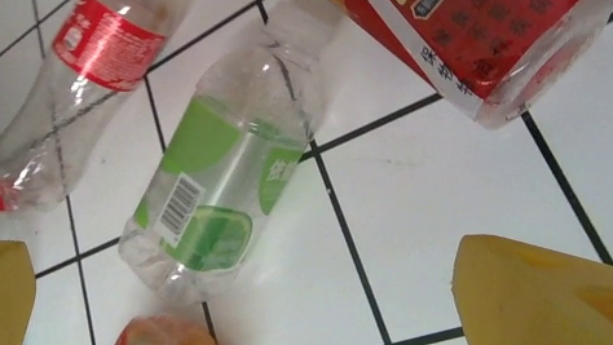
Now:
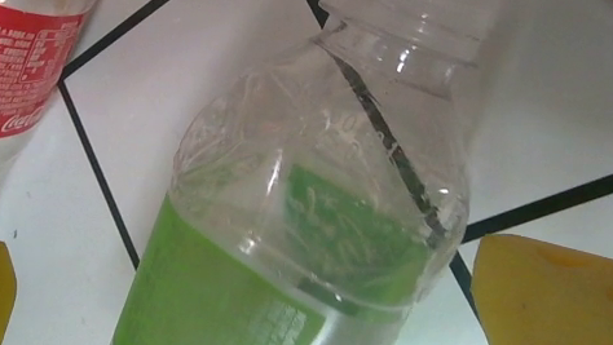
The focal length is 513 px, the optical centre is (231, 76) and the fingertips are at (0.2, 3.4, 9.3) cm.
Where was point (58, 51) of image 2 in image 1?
[151, 51]
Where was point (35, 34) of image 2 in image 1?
[143, 40]
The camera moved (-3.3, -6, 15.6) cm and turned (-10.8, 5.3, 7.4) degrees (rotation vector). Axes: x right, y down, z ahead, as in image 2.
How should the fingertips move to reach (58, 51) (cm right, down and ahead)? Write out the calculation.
In image 1: (151, 51)
Lens distortion: small
With the camera's turn undone = (151, 51) rotated by (10.8, -5.3, -7.4) degrees = (90, -35)
Shift in y = -35 - 51 = -86 px
Pixels from centre = -35 - 76 = -111 px
Depth = (focal length · move down - pixels from centre · move ahead) / shift = (513 · (-6) - (-111) · 15.6) / (-86) = (-3078 - (-1731.6)) / (-86) = -1346.4 / (-86) = 15.7 cm
Right of the camera = (x - centre x) · depth / focal length = (58 - 231) · 15.7 / 513 = -5.3 cm
Down from the camera = (y - centre y) · depth / focal length = (51 - 76) · 15.7 / 513 = -0.8 cm
Offset = (right, down, depth) - fingertips = (-5.3, -0.8, 15.7) - (0.2, 3.4, 9.3) = (-5.5, -4.2, 6.4) cm
If I closed now, would that point be between the fingertips? no
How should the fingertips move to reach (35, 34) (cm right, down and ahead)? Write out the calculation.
In image 1: (143, 40)
Lens distortion: small
With the camera's turn undone = (143, 40) rotated by (10.8, -5.3, -7.4) degrees = (79, -46)
Shift in y = -46 - 34 = -80 px
Pixels from centre = -46 - 76 = -122 px
Depth = (focal length · move down - pixels from centre · move ahead) / shift = (513 · (-6) - (-122) · 15.6) / (-80) = (-3078 - (-1903.2)) / (-80) = -1174.8 / (-80) = 14.7 cm
Right of the camera = (x - centre x) · depth / focal length = (35 - 231) · 14.7 / 513 = -5.6 cm
Down from the camera = (y - centre y) · depth / focal length = (34 - 76) · 14.7 / 513 = -1.2 cm
Offset = (right, down, depth) - fingertips = (-5.6, -1.2, 14.7) - (0.2, 3.4, 9.3) = (-5.8, -4.6, 5.4) cm
If I closed now, would that point be between the fingertips? no
